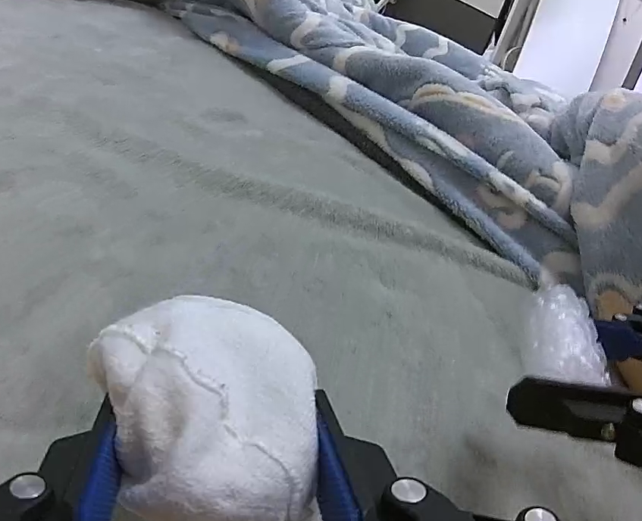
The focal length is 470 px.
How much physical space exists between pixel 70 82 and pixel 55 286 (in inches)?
10.65

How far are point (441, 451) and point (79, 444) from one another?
17.2cm

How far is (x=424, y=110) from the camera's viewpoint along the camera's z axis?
0.449 metres

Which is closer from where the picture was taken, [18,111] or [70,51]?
[18,111]

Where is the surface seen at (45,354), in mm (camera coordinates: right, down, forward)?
(-111, 39, 163)

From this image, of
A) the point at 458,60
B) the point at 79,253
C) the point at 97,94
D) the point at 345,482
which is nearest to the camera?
the point at 345,482

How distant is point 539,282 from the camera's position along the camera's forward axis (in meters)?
0.359

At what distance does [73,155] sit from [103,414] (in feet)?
0.793

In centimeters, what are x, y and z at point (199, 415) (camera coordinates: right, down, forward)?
(-2.4, 3.2, 8.9)

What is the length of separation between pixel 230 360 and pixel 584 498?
235 millimetres

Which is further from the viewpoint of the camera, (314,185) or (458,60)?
(458,60)

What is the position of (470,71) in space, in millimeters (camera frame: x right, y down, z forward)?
(308, -365, 833)

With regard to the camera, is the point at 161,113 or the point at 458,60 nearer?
the point at 161,113

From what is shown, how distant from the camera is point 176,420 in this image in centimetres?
8.7

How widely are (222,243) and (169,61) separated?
1.086 ft

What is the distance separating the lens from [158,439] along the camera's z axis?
0.084 metres

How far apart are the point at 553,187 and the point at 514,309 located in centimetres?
13.0

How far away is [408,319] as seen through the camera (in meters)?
0.270

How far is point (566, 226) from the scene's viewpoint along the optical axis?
0.361m

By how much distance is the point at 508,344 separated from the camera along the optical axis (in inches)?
11.44

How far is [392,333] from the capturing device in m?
0.255

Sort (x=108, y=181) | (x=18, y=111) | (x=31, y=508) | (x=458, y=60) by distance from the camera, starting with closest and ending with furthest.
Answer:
(x=31, y=508) < (x=108, y=181) < (x=18, y=111) < (x=458, y=60)

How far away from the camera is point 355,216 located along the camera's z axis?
32.4 centimetres
